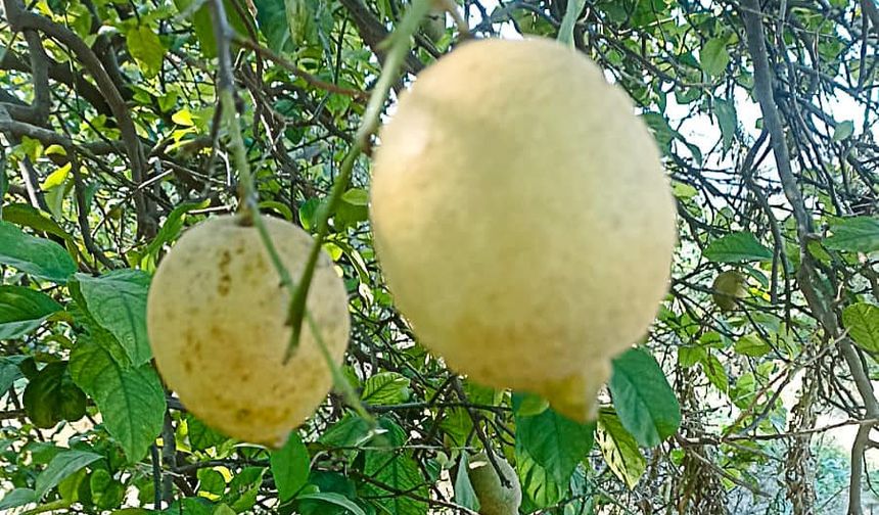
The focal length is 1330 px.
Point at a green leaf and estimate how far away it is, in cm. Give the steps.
Pixel: (120, 392)
Edge pixels: (84, 335), (151, 442)
Apparent size = √((151 − 84)² + (442 − 335)²) = 126 px
Physical size ≈ 5.8 cm
Depth = focal length × physical size ÷ apparent size = 1330 × 5.8 ÷ 126 = 61.2 cm
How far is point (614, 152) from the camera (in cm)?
33.0
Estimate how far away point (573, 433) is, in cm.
62.2
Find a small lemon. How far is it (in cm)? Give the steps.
Pixel: (243, 328)
Edge pixels: (209, 220), (280, 445)
Apparent size = √((280 − 209)² + (445 − 220)²) = 236 px
Physical size ≈ 6.9 cm
Depth = focal length × physical size ÷ apparent size = 1330 × 6.9 ÷ 236 = 38.9 cm
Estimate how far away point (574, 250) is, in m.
0.320
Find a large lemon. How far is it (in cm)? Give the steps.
Pixel: (522, 217)
Edge pixels: (479, 42), (571, 416)
Apparent size = √((571 − 479)² + (416 − 42)²) = 385 px
Physical size ≈ 9.5 cm
Depth = focal length × physical size ÷ apparent size = 1330 × 9.5 ÷ 385 = 32.8 cm
